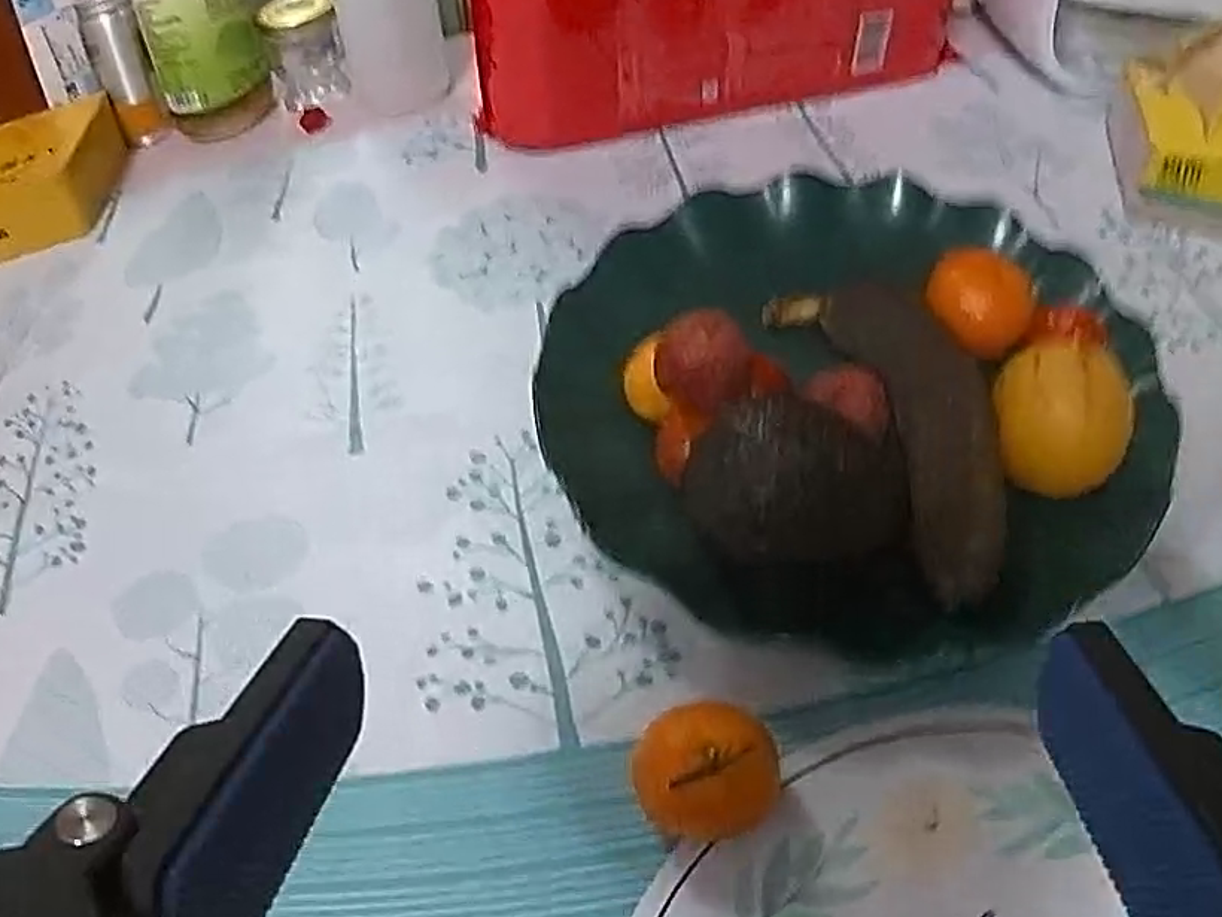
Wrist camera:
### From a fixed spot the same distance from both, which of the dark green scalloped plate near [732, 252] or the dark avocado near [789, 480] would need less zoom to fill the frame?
The dark green scalloped plate.

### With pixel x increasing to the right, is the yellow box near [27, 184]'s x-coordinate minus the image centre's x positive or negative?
Negative.

